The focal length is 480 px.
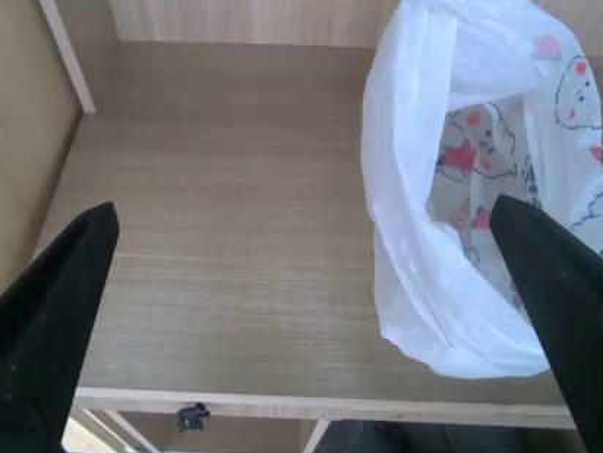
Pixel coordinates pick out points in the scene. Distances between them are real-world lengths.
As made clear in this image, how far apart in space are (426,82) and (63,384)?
0.35 metres

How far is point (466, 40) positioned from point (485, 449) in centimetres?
88.0

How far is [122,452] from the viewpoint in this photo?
0.88 meters

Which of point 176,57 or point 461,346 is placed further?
point 176,57

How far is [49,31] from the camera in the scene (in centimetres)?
47.7

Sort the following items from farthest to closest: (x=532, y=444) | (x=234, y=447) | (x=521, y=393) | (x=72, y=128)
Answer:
(x=532, y=444) → (x=234, y=447) → (x=72, y=128) → (x=521, y=393)

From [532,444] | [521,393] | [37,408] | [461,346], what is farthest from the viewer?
[532,444]

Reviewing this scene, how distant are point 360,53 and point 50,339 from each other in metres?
0.64

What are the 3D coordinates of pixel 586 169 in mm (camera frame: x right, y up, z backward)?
(230, 46, -424)

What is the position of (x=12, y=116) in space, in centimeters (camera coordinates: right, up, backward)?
(-26.7, 10.1, -42.7)

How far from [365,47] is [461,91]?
0.19 meters

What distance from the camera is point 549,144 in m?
0.47

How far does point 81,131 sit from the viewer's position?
54.0 cm

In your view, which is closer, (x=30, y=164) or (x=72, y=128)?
(x=30, y=164)

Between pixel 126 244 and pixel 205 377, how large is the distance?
0.15 metres

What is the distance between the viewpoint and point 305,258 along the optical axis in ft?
1.55

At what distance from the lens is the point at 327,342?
1.395 feet

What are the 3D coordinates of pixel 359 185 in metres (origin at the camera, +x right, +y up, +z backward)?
(0.059, 0.043, -0.533)

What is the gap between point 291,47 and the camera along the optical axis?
0.66 metres

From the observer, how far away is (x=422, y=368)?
42.1 cm

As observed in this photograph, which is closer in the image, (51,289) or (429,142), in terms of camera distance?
(51,289)

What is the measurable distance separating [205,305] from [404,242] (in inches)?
7.17

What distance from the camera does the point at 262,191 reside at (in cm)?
51.6
